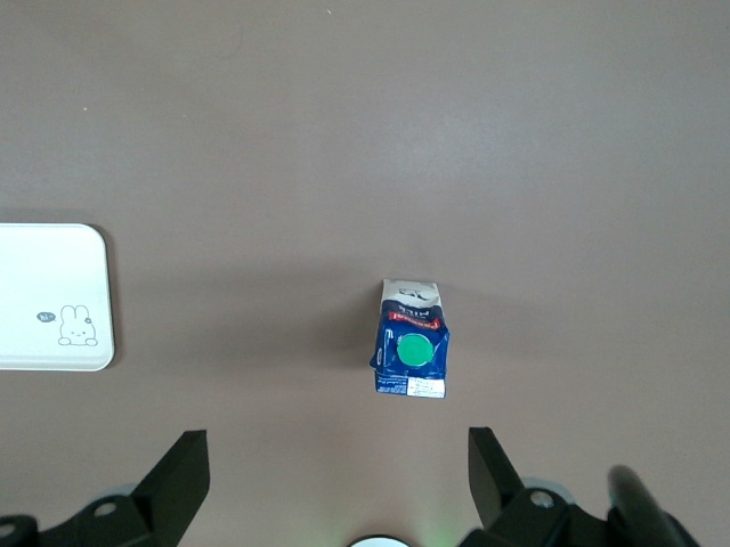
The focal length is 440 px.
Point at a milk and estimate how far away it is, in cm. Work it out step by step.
Pixel: (413, 348)
Edges: (377, 336), (449, 341)
Span in pixels = sqrt((449 - 377)^2 + (341 - 336)^2) = 72 px
Actual span ≈ 7.2 cm
Distance from the camera = focal length * actual span / span in pixels = 440 * 7.2 / 72 = 44.0 cm
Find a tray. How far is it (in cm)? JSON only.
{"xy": [51, 298], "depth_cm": 64.5}
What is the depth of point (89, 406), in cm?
67.7
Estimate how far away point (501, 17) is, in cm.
56.1
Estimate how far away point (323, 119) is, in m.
0.59
